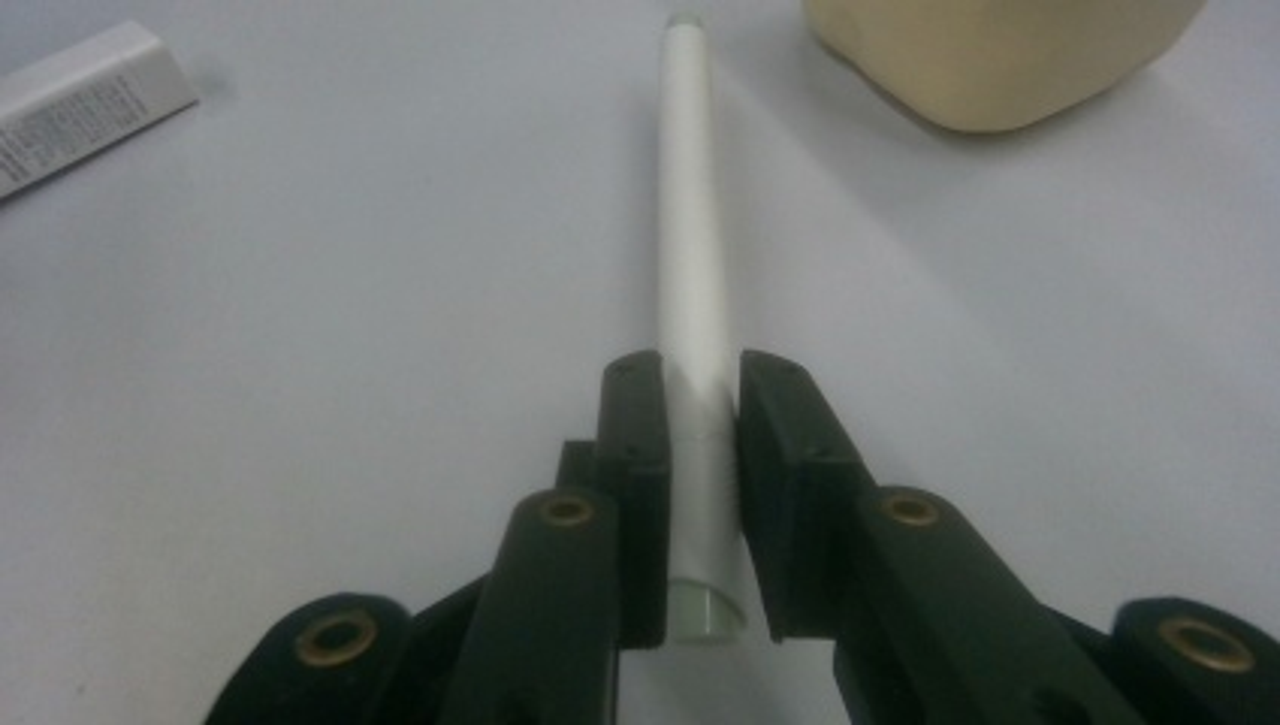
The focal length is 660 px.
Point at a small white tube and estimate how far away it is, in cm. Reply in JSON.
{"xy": [704, 620], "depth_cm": 7.7}
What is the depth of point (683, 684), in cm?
10.8
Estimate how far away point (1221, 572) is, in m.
0.114
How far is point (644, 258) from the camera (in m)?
0.158
